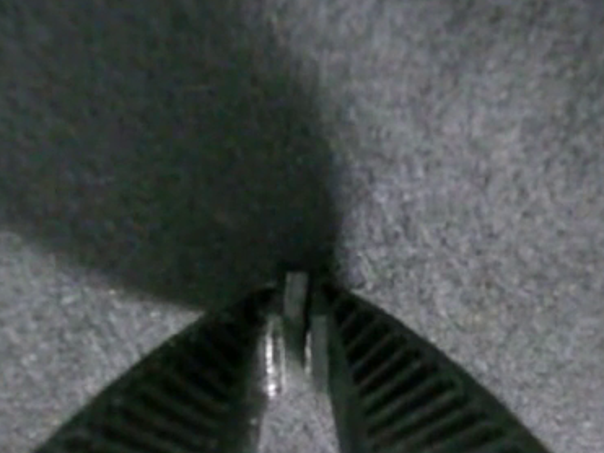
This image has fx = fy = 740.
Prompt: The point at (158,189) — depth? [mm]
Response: 108 millimeters.

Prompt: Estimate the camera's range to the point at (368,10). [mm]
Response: 93 millimeters.

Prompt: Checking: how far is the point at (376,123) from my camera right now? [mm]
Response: 100 millimeters.

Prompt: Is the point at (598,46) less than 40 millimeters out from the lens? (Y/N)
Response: N.

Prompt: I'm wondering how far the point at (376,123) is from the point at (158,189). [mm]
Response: 33 millimeters.

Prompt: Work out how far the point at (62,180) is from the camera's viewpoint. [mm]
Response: 109 millimeters.

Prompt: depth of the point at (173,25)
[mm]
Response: 95 millimeters.

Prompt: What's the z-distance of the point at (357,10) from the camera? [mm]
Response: 93 millimeters.

